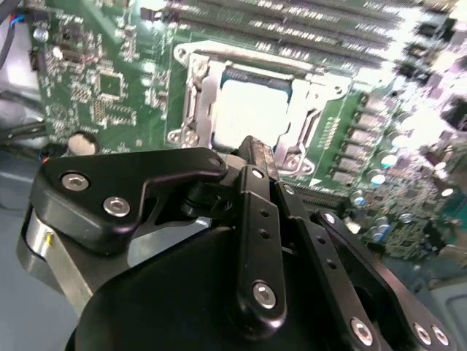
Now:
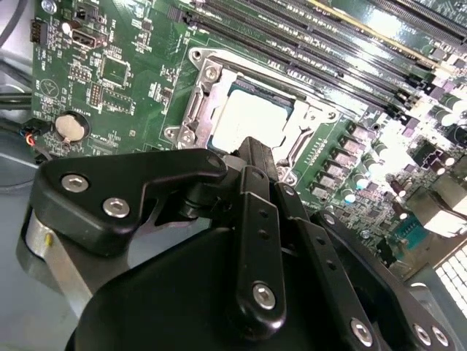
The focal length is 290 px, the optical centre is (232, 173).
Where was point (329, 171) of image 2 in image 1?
[347, 152]
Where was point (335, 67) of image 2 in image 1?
[331, 34]
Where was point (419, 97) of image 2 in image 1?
[439, 49]
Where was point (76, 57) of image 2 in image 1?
[74, 78]
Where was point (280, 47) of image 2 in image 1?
[266, 26]
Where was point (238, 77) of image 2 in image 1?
[227, 66]
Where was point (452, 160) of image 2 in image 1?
out of view
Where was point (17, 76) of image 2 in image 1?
[32, 106]
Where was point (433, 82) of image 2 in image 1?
[454, 27]
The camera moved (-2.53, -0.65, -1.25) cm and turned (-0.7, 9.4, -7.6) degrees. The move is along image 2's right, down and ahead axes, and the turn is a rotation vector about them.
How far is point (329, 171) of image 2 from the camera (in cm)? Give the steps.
Same point in image 1: (347, 152)
Lens distortion: small
Corrected for the turn = (347, 152) rotated by (0.7, -9.4, 7.6) degrees = (297, 161)
Parallax in x = 297 − 329 = -32 px
Pixels from centre = 297 − 232 = 65 px
Depth = (focal length × move right − pixels from centre × move ahead) / parallax = (290 × (-2.53) − 65 × (-1.25)) / (-32) = (-733.7 − (-81.25)) / (-32) = -652.45 / (-32) = 20.4 cm
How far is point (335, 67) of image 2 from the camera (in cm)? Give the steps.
Same point in image 1: (331, 34)
Lens distortion: small
Corrected for the turn = (331, 34) rotated by (0.7, -9.4, 7.6) degrees = (298, 47)
Parallax in x = 298 − 335 = -37 px
Pixels from centre = 298 − 232 = 66 px
Depth = (focal length × move right − pixels from centre × move ahead) / parallax = (290 × (-2.53) − 66 × (-1.25)) / (-37) = (-733.7 − (-82.5)) / (-37) = -651.2 / (-37) = 17.6 cm
